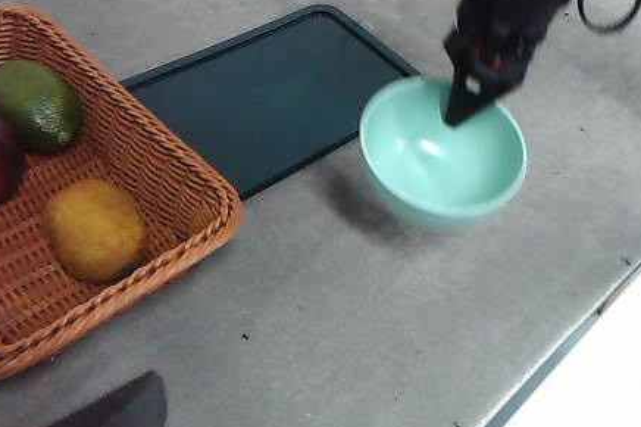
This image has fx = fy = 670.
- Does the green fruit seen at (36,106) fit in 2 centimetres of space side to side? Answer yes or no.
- No.
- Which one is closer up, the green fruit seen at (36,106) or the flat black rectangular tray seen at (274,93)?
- The green fruit.
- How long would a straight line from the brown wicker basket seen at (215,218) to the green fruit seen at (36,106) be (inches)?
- 6.3 inches.
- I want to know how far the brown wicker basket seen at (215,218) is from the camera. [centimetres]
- 44.7 centimetres.
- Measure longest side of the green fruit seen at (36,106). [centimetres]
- 7.4 centimetres.
